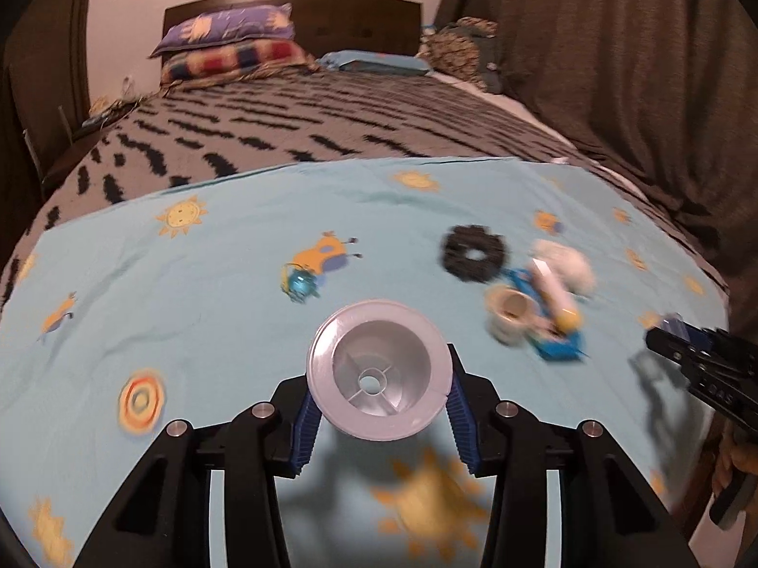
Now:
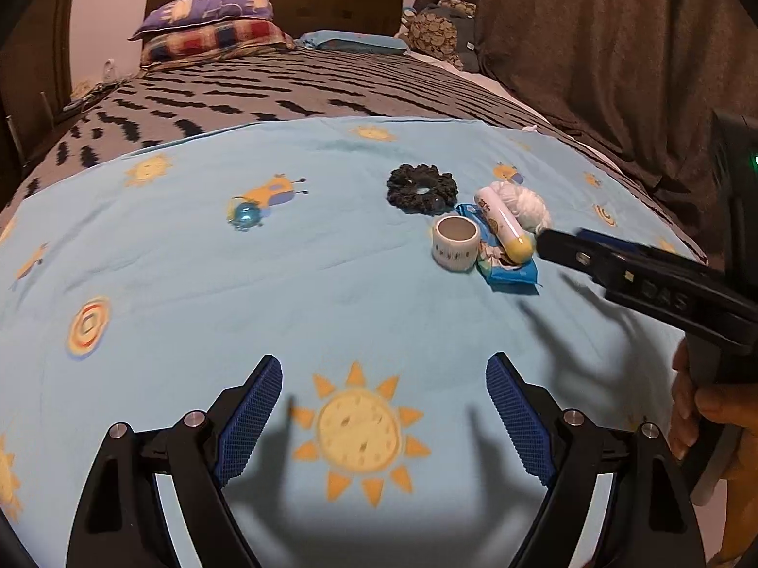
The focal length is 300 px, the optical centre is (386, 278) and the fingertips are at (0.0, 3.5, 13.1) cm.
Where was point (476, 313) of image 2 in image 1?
[531, 391]
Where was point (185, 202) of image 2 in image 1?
[230, 263]
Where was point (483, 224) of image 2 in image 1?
[534, 293]
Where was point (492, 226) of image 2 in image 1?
[542, 295]
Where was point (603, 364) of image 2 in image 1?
[640, 428]
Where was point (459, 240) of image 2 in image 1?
[517, 317]
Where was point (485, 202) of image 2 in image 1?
[538, 272]
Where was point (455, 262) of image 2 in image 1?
[512, 338]
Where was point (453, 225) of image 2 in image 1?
[511, 301]
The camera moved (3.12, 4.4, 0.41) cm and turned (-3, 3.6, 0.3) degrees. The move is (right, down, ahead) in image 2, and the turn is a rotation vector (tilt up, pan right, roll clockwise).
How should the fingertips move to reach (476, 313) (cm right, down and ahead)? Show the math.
Same point in image 1: (531, 391)
Lens distortion: too large to triangulate
Estimated depth ≈ 18.7 cm
Right of the camera ≈ 5.8 cm
Down from the camera ≈ 2.3 cm
Offset = (right, down, depth) − fingertips = (5.8, 2.3, 18.7) − (0.0, 3.5, 13.1) = (5.8, -1.2, 5.6) cm
Between the fingers? no
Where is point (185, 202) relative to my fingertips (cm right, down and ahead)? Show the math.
Same point in image 1: (230, 263)
Lens distortion: too large to triangulate
Estimated depth ≈ 22.0 cm
Right of the camera ≈ -18.2 cm
Down from the camera ≈ -6.9 cm
Offset = (right, down, depth) − fingertips = (-18.2, -6.9, 22.0) − (0.0, 3.5, 13.1) = (-18.2, -10.4, 8.9) cm
Between the fingers? no
